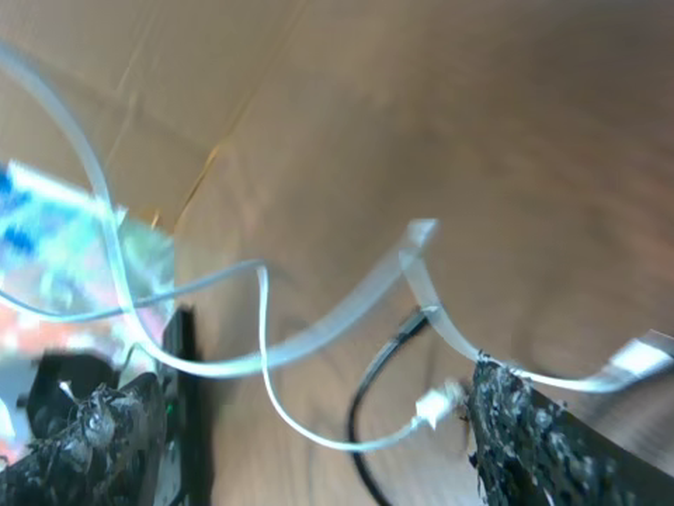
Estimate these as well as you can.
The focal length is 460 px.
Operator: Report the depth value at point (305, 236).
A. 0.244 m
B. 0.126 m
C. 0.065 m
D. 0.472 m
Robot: D
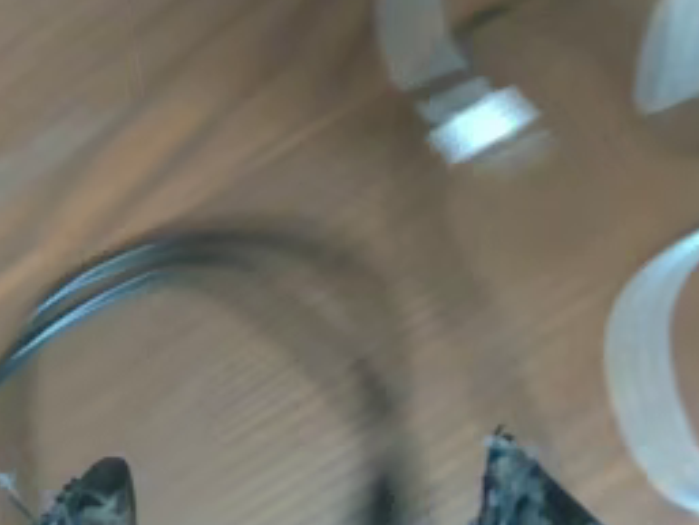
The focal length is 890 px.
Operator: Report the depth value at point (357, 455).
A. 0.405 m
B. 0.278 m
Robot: B
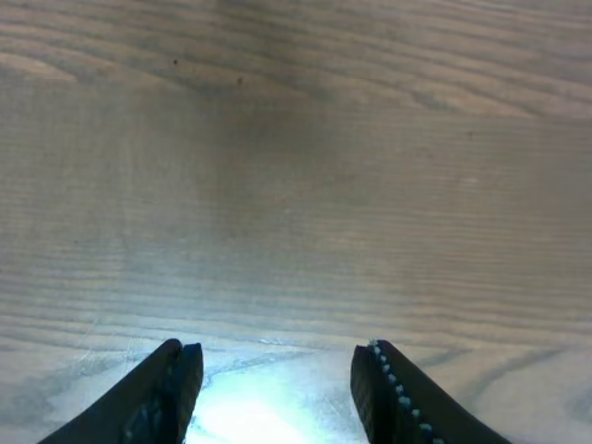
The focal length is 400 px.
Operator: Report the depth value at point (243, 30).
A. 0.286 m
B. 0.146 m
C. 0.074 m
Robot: A
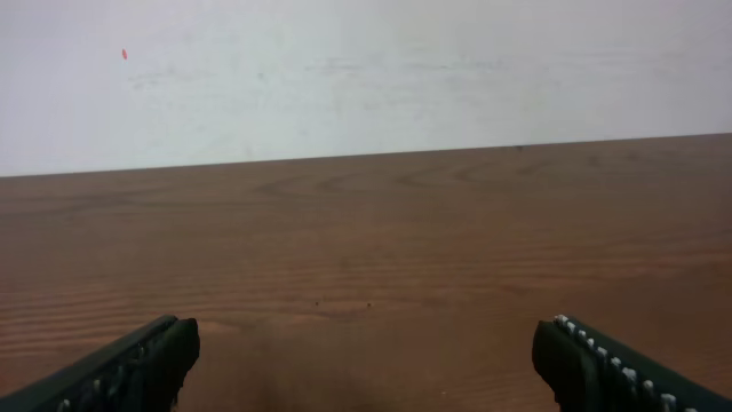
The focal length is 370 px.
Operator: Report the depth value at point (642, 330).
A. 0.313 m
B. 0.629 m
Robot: A
